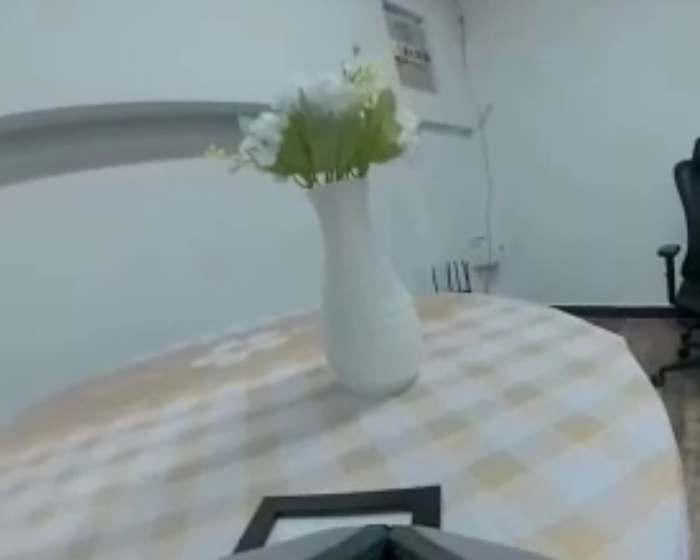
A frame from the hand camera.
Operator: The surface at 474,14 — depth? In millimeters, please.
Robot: Approximately 2573 millimeters.
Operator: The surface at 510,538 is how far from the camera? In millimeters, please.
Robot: 152 millimeters or so.
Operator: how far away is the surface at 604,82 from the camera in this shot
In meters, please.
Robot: It's roughly 2.109 meters from the lens.
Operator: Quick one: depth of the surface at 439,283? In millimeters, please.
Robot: Roughly 2474 millimeters from the viewpoint.
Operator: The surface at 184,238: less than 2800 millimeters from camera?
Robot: yep
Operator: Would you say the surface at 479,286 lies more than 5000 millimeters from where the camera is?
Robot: nope
